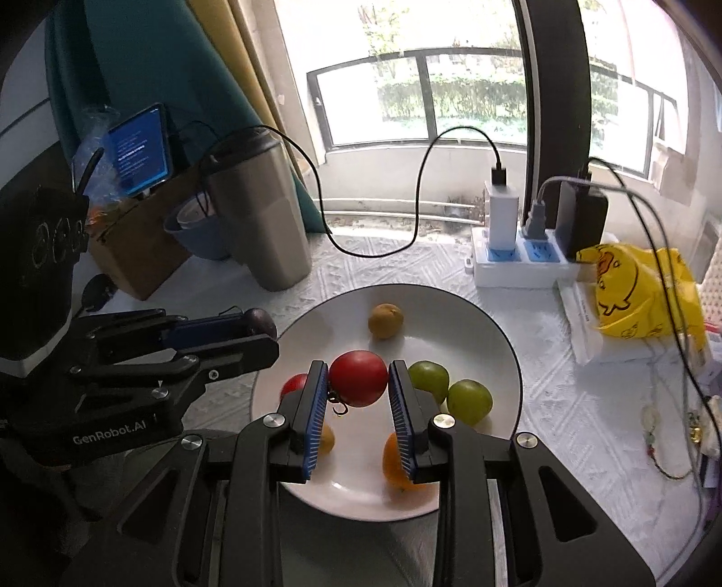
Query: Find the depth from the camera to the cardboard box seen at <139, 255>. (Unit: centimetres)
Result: 32.6 cm
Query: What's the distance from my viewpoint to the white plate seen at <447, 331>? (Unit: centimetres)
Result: 20.1 cm
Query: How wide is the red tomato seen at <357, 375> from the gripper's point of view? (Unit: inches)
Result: 1.0 in
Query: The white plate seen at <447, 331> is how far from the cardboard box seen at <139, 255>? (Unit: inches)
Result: 16.9 in
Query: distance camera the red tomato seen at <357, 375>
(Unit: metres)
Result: 0.115 m
